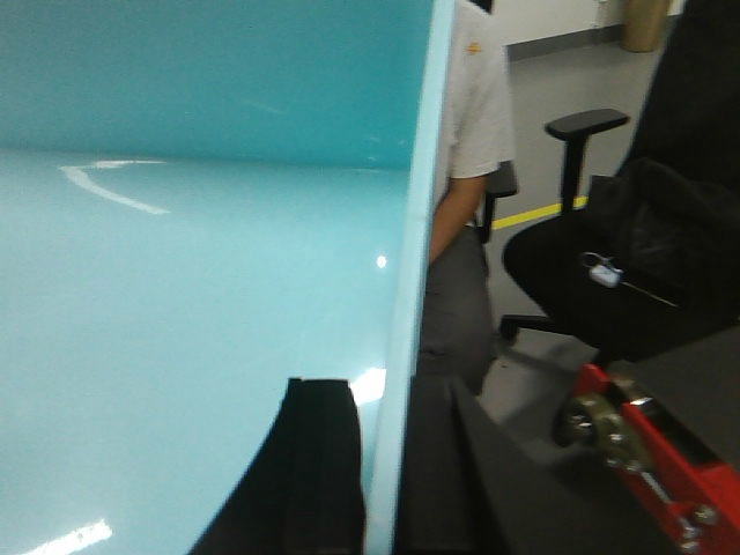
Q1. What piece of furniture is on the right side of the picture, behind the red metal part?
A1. It is a black office chair with armrests.

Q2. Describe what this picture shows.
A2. A close-up of a glossy light blue container with dark gripper fingers at its edge, with a person in a light-coloured shirt, a black office chair holding a dark bag, and a red metal part beyond it.

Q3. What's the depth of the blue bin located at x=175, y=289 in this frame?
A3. 223 mm

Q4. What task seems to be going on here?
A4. The gripper seems to be at the edge of a light blue container, perhaps to grasp it or reach inside, though the exact task isn't clear.

